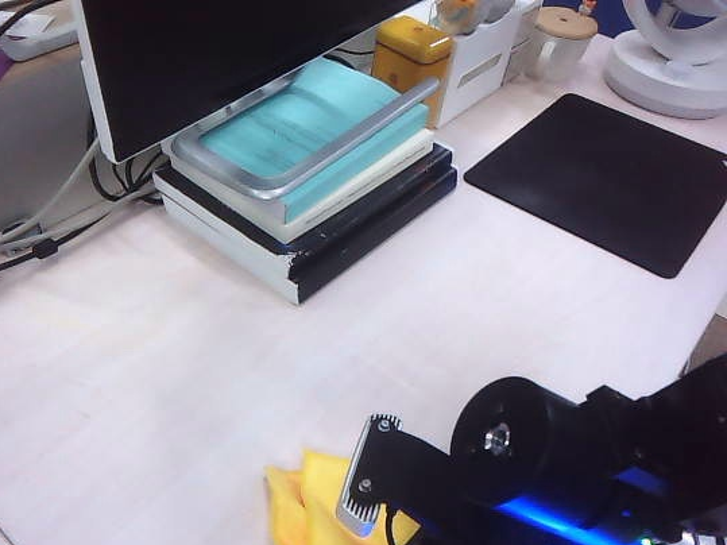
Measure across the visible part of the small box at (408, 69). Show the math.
Real span ≈ 9.6 cm
Edges: (374, 63), (447, 77)
Span in pixels = √((447 - 374)² + (77 - 63)²) = 74 px
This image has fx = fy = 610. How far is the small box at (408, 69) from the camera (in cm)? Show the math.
Depth = focal length × real span / span in pixels = 610 × 9.6 / 74 = 79.1 cm
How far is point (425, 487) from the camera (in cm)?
34.5
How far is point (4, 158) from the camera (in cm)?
60.0
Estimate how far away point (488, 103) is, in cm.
92.5
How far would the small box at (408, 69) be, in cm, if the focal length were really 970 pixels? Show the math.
Depth = focal length × real span / span in pixels = 970 × 9.6 / 74 = 125.8 cm
